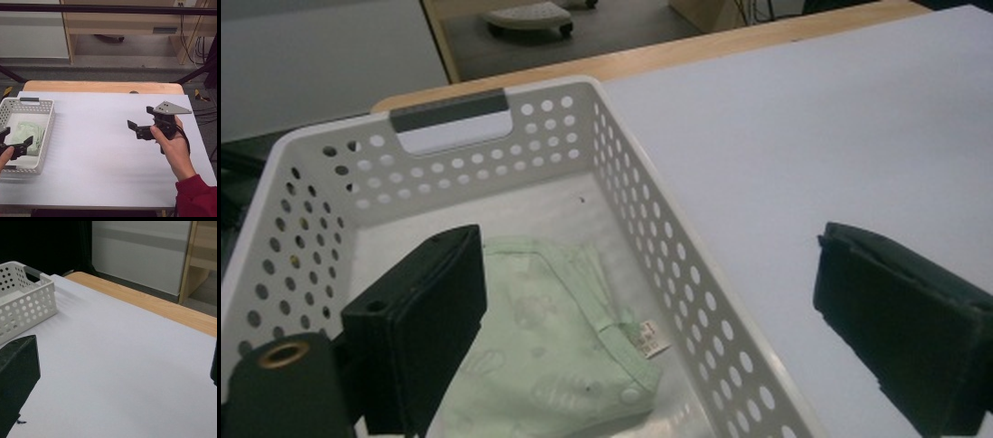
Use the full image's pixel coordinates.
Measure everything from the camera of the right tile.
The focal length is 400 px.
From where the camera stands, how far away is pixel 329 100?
4.116 feet

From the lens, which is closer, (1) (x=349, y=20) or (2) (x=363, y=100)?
(1) (x=349, y=20)

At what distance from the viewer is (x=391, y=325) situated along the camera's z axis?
0.06m

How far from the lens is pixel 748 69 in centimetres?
44.4

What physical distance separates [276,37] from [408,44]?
333mm

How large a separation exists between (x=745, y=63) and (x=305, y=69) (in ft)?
4.29

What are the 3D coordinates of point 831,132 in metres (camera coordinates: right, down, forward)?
(0.210, -0.081, 0.368)

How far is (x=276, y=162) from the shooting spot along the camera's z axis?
0.740 ft

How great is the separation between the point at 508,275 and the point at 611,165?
10.3 centimetres

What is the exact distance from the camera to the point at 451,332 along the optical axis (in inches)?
3.07

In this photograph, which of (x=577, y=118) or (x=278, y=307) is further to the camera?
(x=577, y=118)

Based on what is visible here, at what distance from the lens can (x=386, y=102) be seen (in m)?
0.45

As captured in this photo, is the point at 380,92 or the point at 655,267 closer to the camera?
the point at 655,267

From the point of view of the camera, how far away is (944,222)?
29.6 centimetres

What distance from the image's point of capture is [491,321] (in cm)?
22.9

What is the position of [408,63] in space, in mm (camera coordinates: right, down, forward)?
(-641, -504, 1268)

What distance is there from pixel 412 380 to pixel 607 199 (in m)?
0.25
